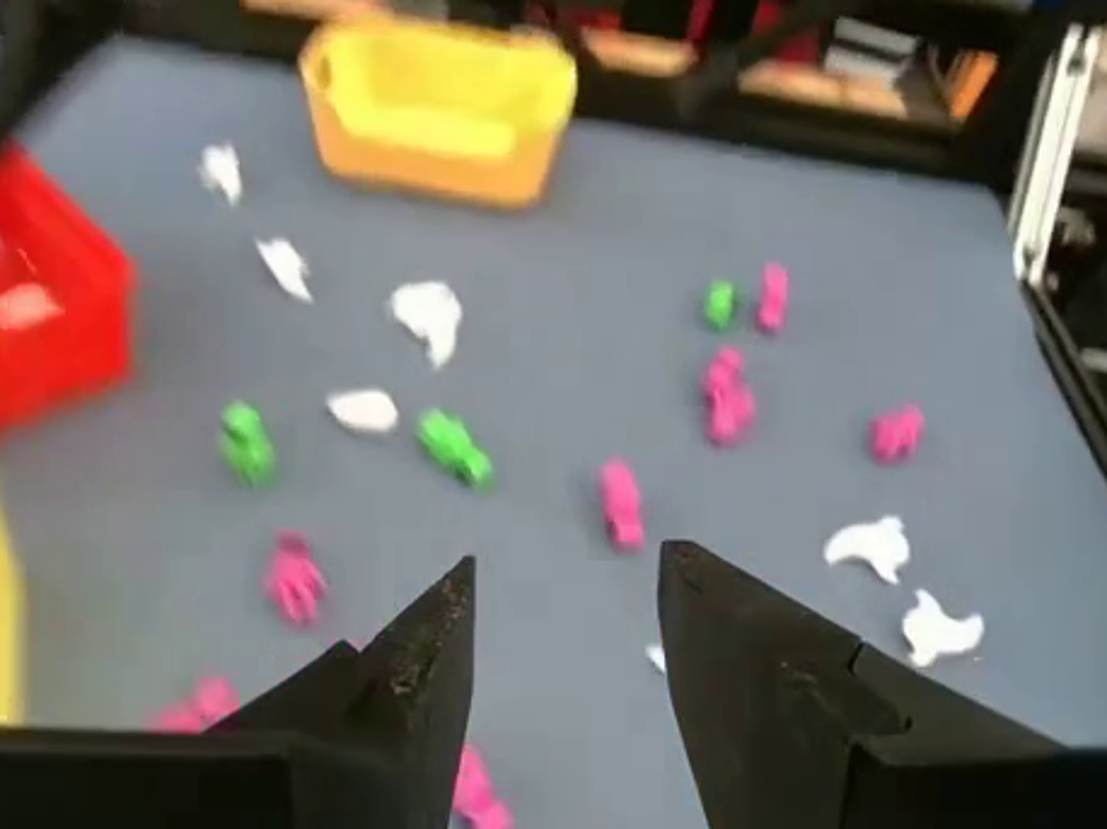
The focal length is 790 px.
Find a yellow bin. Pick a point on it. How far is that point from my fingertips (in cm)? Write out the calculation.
Where the fingertips would meet: at (550, 580), depth ≈ 11.0 cm
Yellow bin: at (441, 97), depth ≈ 51.8 cm
Forward = object depth − fingertip depth = 51.8 − 11.0 = 40.8 cm
Right of the fingertips ≈ -3.5 cm
Down from the fingertips ≈ -24.8 cm
Total distance = √(forward² + right² + down²) = √(40.8² + (-3.5)² + (-24.8)²) = 47.9 cm
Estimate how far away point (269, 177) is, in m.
0.467
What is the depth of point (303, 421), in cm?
34.1
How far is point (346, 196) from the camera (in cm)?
46.2
